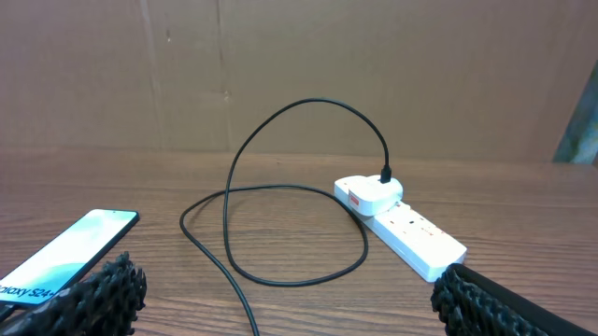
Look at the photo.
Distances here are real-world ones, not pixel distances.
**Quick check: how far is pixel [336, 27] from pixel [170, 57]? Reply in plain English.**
The real-world distance between pixel [336, 27] and pixel [170, 57] is approximately 317mm.

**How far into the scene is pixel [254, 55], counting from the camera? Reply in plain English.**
The range from the camera to pixel [254, 55] is 564mm.

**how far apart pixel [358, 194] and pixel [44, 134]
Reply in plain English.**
distance from pixel [358, 194] to pixel [44, 134] is roughly 700mm

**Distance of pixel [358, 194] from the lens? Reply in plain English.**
In this image, the depth of pixel [358, 194] is roughly 393mm.

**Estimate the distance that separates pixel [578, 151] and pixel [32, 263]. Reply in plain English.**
distance from pixel [578, 151] to pixel [32, 263] is roughly 903mm

